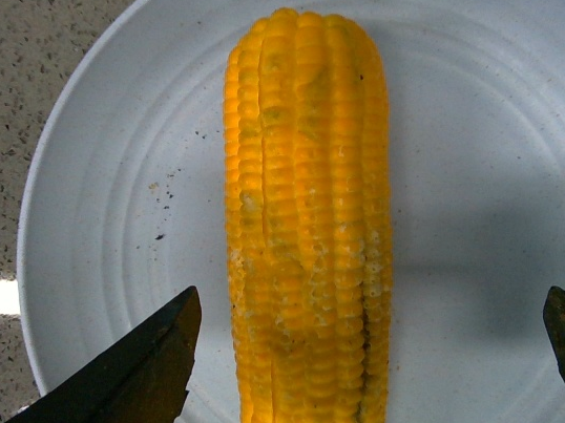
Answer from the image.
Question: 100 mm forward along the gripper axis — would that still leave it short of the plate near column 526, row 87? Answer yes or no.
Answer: No

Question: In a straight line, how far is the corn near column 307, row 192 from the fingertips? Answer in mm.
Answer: 29 mm

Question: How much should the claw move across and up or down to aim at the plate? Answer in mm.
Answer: 59 mm to the right, 33 mm up

